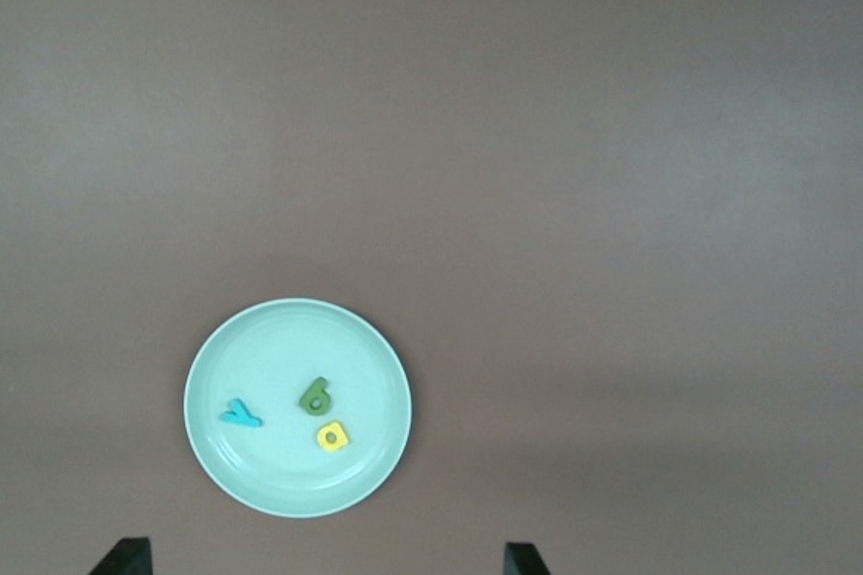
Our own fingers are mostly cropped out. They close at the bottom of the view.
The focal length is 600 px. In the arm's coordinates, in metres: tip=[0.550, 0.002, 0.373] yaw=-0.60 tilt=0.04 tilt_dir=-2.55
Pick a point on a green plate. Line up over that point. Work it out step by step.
Green plate: at (369, 353)
Spot straight below the gripper: (362, 342)
Offset right in the picture ≈ 0.006 m
Offset up in the picture ≈ -0.009 m
Picture right, in the arm's axes = (cos(yaw), sin(yaw)) = (cos(-0.60), sin(-0.60)) = (0.825, -0.565)
Picture up, in the arm's axes = (-sin(yaw), cos(yaw)) = (0.565, 0.825)
Move = offset right × picture right + offset up × picture up = 0.006 × (0.825, -0.565) + (-0.009) × (0.565, 0.825) = (0.000, -0.011) m
Goal = tip + move = (0.550, 0.002) + (0.000, -0.011) = (0.550, -0.009) m
Distance to move = √(0.000² + (-0.011)²) = 0.011 m
Lined up already (within 0.02 m)? 0.011 < 0.02, so yes
